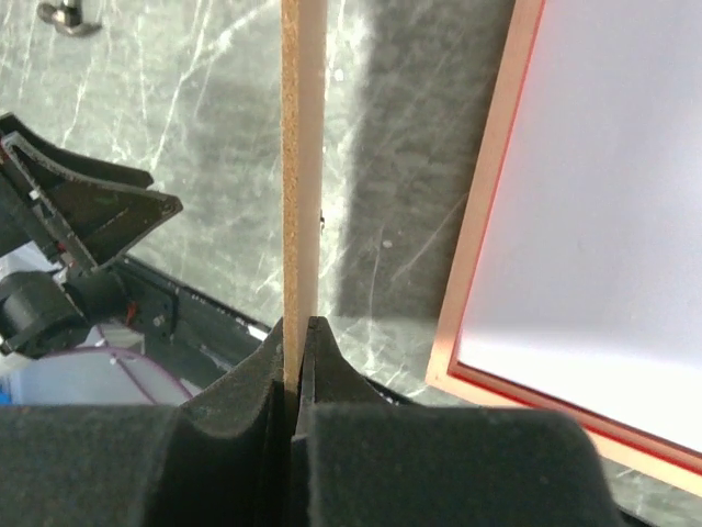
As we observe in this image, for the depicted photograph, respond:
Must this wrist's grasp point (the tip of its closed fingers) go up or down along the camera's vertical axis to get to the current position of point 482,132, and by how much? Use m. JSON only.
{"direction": "up", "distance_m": 0.112}

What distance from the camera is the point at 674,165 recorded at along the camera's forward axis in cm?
30.3

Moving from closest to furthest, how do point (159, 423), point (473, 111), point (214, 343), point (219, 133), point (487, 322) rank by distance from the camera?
point (159, 423), point (473, 111), point (487, 322), point (219, 133), point (214, 343)

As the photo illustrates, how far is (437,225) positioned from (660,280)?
154 mm

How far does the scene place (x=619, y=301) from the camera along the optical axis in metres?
0.339

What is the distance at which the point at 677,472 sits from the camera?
33.9 cm

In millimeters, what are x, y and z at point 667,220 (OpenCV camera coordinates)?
(201, -28, 313)

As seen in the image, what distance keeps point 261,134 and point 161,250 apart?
0.204 metres

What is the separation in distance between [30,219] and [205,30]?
23.6cm

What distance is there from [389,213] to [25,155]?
263mm

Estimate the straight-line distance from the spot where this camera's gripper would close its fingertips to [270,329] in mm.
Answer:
363

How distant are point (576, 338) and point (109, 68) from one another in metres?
0.521

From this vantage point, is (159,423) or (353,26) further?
(353,26)

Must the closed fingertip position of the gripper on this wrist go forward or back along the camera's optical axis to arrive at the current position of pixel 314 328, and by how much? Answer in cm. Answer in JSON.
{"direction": "back", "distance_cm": 2.5}

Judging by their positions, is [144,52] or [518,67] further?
[144,52]

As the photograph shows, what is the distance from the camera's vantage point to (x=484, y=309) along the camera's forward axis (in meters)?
0.383

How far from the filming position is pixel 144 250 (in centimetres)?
55.4

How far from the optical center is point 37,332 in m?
0.455

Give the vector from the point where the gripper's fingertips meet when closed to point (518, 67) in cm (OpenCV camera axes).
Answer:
(12.1, -14.3, 16.0)

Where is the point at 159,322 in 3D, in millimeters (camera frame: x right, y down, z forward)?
(-232, 71, 561)

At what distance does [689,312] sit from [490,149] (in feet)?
0.548

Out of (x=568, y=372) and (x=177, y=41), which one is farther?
(x=177, y=41)

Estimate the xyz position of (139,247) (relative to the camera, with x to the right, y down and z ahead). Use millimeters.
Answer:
(-254, -19, 557)

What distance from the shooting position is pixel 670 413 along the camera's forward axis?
0.343 m

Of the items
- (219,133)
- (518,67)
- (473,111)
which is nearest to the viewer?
(518,67)

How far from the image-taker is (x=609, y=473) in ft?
1.240

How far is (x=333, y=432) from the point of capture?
32 mm
